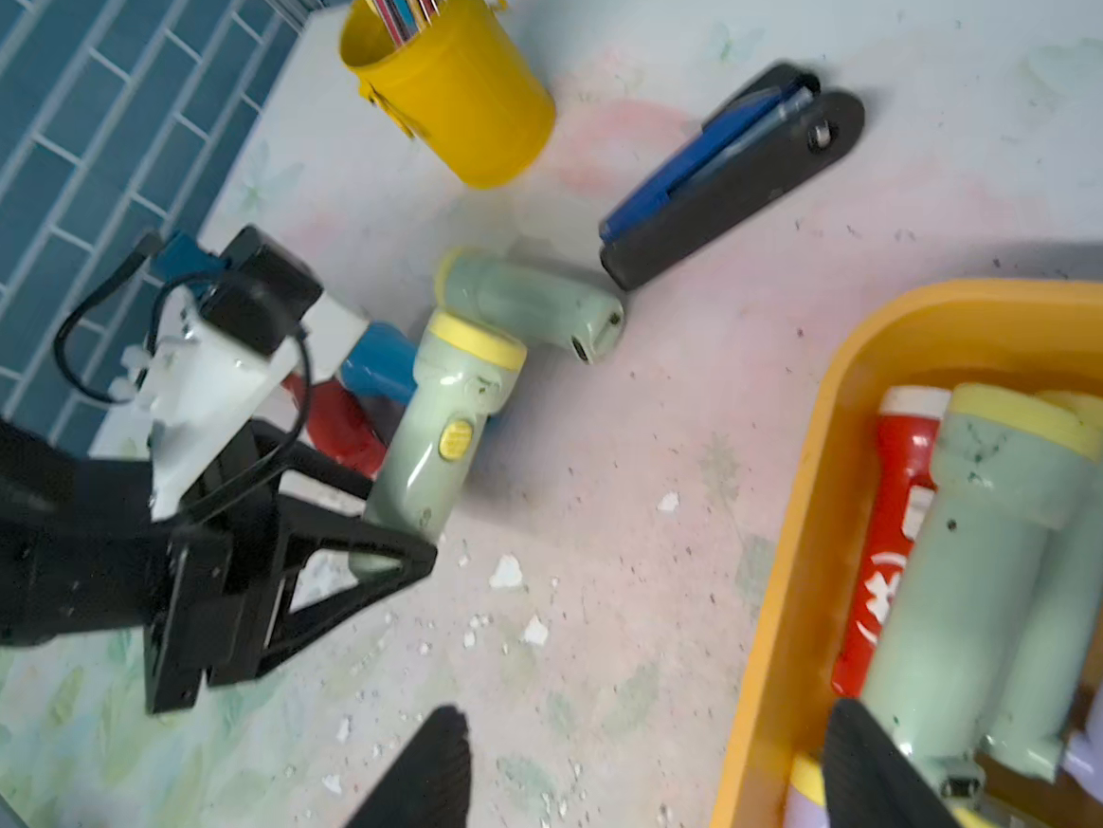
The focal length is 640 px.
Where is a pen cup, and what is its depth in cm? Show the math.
Position in the image: (459, 91)
Opposite edges: (386, 112), (517, 50)
Size in the image = √((517 − 386)² + (112 − 50)²) = 145 px
Real size ≈ 9.7 cm
Depth = focal length × real size / size in the image = 640 × 9.7 / 145 = 42.8 cm
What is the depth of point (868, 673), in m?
0.221
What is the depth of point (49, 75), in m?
0.579
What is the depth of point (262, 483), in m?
0.225
